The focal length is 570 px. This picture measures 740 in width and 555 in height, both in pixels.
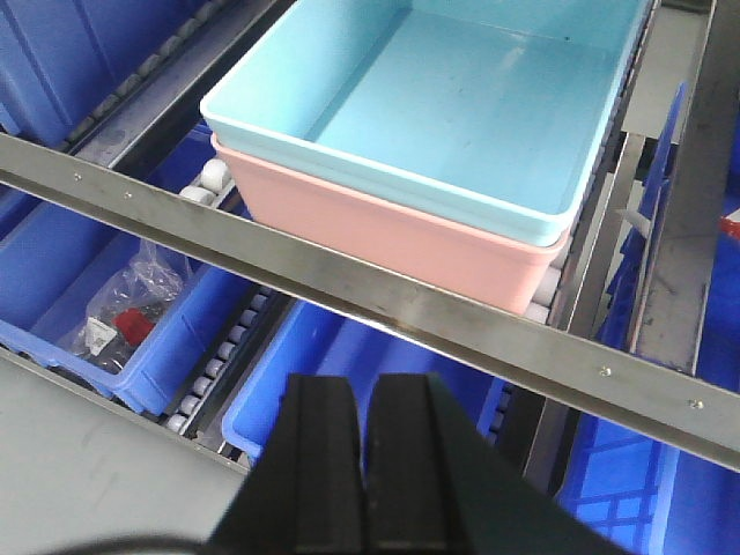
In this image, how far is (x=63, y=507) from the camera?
102.5 cm

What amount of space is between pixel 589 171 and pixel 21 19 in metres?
0.414

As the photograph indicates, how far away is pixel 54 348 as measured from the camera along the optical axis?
0.840 metres

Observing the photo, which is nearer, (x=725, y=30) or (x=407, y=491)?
(x=407, y=491)

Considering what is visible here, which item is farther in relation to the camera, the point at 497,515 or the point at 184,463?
the point at 184,463

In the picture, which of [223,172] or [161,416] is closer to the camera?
[223,172]

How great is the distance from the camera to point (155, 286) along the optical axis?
94.0cm

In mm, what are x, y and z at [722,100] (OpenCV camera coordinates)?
(291, -131, 469)

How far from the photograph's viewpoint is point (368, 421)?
100mm

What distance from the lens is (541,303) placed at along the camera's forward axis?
41.6 cm

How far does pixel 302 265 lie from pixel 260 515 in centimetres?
38.0

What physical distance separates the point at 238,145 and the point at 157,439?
0.795 m

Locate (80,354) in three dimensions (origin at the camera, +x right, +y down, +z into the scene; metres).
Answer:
(-0.464, 0.154, 0.936)

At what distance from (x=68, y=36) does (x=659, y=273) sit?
0.489m

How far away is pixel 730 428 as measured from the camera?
34.4 centimetres

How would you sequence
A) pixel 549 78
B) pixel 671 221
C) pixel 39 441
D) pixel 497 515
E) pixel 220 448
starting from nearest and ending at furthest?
pixel 497 515
pixel 671 221
pixel 549 78
pixel 220 448
pixel 39 441

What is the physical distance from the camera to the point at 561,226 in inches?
11.88

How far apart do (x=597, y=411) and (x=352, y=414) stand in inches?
13.07

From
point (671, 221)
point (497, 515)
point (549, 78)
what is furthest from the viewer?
point (549, 78)

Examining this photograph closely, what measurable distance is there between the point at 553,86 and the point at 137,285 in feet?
2.432

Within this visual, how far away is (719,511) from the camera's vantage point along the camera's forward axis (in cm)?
78.7

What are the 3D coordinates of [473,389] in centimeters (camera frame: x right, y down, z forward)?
(16.3, 19.7, 86.9)

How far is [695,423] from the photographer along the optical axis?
35.6 centimetres
